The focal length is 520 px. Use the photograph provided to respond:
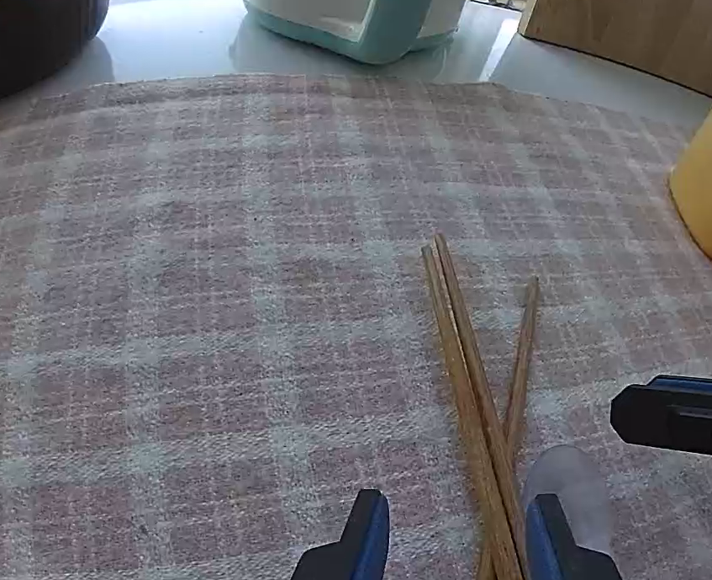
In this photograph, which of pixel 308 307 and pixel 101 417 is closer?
pixel 101 417

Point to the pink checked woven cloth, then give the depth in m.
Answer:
[116,350], 0.173 m

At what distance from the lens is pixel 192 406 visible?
0.540 ft

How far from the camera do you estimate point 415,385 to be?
18.2 cm

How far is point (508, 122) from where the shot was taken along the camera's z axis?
1.003 feet

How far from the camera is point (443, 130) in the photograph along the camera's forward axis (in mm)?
285

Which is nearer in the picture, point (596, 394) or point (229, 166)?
point (596, 394)

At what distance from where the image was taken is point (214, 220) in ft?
0.707

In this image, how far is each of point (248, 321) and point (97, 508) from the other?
0.278 feet

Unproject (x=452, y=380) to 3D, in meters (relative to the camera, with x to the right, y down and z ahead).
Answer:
(0.035, 0.033, 0.185)

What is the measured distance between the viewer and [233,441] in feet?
0.523

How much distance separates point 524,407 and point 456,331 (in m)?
0.039

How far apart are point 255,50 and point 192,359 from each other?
9.16 inches

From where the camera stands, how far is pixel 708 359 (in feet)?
0.710

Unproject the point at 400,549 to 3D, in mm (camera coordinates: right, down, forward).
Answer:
(12, 79, 145)

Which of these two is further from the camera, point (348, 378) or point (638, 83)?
point (638, 83)

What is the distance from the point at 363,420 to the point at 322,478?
0.025 metres

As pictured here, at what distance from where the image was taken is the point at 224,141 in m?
0.249
